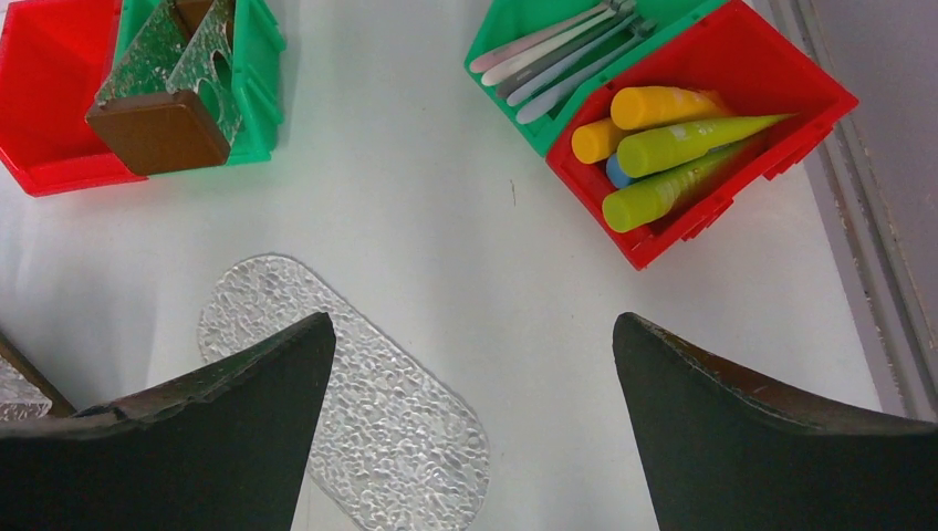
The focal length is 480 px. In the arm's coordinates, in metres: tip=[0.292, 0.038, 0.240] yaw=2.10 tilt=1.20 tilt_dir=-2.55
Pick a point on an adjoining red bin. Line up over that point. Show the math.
Adjoining red bin: at (731, 58)
Going straight down, the gripper lands at: (521, 381)
Offset right in the image ≈ 0.173 m
Offset up in the image ≈ 0.239 m
Image right, in the arm's axes = (cos(yaw), sin(yaw)) = (cos(2.10), sin(2.10)) = (-0.505, 0.863)
Image up, in the arm's axes = (-sin(yaw), cos(yaw)) = (-0.863, -0.505)
Move = offset right × image right + offset up × image up = 0.173 × (-0.505, 0.863) + 0.239 × (-0.863, -0.505) = (-0.294, 0.029) m
New position = tip + move = (0.292, 0.038) + (-0.294, 0.029) = (-0.002, 0.067) m
Length of the move = √((-0.294)² + 0.029²) = 0.295 m
Lined up before moving (within 0.02 m)? 0.295 ≥ 0.02, so no
